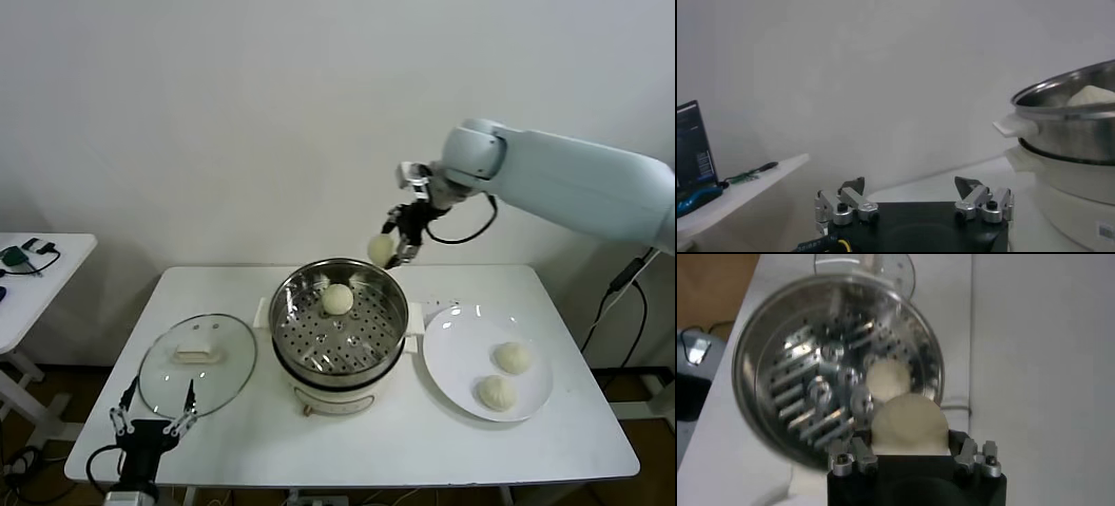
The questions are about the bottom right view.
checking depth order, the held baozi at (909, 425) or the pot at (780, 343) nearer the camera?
held baozi
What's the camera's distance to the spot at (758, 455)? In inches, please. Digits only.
17.9
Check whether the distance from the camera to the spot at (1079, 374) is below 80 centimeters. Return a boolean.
True
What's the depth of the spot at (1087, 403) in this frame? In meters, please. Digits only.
0.326
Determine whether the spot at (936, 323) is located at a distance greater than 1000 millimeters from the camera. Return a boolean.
False
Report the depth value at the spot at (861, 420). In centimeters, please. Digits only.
38.2
